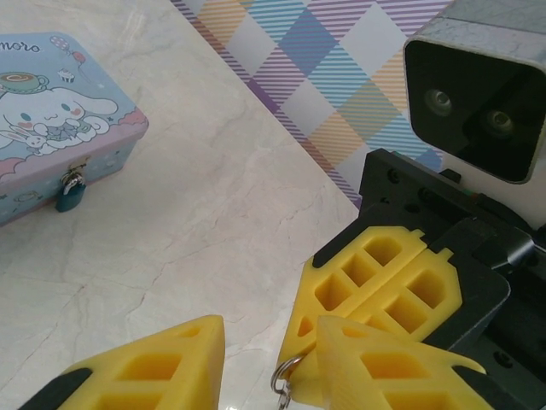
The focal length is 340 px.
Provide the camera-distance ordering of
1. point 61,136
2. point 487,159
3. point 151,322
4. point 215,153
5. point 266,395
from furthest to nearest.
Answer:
point 215,153 → point 266,395 → point 151,322 → point 61,136 → point 487,159

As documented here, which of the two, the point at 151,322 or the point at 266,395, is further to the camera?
the point at 266,395

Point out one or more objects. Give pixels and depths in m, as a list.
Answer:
- cartoon-printed tin (51,112): 0.279 m
- key (286,377): 0.102 m
- padlock (71,193): 0.304 m

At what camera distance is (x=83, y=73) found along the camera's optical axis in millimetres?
320

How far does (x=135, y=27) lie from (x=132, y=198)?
1.092ft

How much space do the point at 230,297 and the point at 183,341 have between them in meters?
0.32

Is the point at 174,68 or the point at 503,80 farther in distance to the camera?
the point at 174,68

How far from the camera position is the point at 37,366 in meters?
0.25

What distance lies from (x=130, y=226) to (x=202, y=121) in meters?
0.23

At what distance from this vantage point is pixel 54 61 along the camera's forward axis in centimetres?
30.7

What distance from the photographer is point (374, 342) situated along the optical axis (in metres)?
0.07

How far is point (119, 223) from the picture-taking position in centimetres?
34.6

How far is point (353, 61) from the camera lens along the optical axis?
622 mm

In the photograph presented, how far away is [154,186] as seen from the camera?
15.68 inches

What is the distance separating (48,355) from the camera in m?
0.26

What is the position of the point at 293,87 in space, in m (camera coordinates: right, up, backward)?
(0.052, 0.246, -0.694)

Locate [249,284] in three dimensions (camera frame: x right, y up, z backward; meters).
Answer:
(-0.023, -0.095, -0.409)

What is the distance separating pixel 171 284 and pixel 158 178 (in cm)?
13.4
